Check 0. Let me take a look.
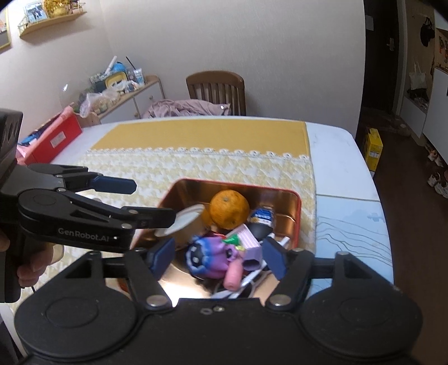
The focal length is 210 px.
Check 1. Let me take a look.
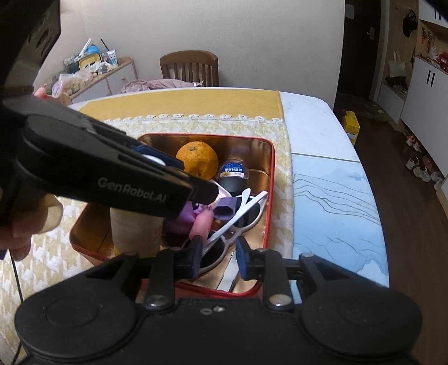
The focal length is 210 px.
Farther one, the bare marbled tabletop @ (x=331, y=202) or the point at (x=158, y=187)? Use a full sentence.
As for the bare marbled tabletop @ (x=331, y=202) and the point at (x=158, y=187), the farther away is the bare marbled tabletop @ (x=331, y=202).
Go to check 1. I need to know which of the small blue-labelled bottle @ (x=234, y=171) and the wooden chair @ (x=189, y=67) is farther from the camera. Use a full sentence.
Of the two, the small blue-labelled bottle @ (x=234, y=171) and the wooden chair @ (x=189, y=67), the farther is the wooden chair.
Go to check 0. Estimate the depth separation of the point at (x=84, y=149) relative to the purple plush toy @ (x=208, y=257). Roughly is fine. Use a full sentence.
The point at (x=84, y=149) is more remote from the camera than the purple plush toy @ (x=208, y=257) by 42 cm.
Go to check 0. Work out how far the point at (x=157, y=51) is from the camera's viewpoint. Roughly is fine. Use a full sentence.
The point at (x=157, y=51) appears at a camera distance of 108 cm.
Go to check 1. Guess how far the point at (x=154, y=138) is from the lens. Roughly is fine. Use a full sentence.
Seen from the camera, the point at (x=154, y=138) lies at a depth of 28 cm.
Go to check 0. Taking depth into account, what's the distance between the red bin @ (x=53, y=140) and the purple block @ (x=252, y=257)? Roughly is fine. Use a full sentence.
The straight-line distance between the red bin @ (x=53, y=140) and the purple block @ (x=252, y=257) is 90 cm.
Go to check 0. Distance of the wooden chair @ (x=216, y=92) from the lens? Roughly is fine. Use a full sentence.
Looking through the camera, the wooden chair @ (x=216, y=92) is about 117 cm away.
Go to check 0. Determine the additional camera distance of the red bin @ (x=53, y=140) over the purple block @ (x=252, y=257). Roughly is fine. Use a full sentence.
How much farther the red bin @ (x=53, y=140) is than the purple block @ (x=252, y=257) from the camera: 43 cm.
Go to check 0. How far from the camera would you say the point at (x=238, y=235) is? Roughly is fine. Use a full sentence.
The depth of the point at (x=238, y=235) is 27 cm.
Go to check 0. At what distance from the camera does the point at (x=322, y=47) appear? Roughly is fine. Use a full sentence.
The point at (x=322, y=47) sits 83 cm from the camera.
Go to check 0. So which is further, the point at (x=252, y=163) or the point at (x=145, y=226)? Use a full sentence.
Of the point at (x=252, y=163) and the point at (x=145, y=226), the one with the larger depth is the point at (x=252, y=163).
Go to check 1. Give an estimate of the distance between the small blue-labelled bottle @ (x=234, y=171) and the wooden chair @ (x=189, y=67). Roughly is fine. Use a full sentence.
The distance of the small blue-labelled bottle @ (x=234, y=171) from the wooden chair @ (x=189, y=67) is about 109 cm.
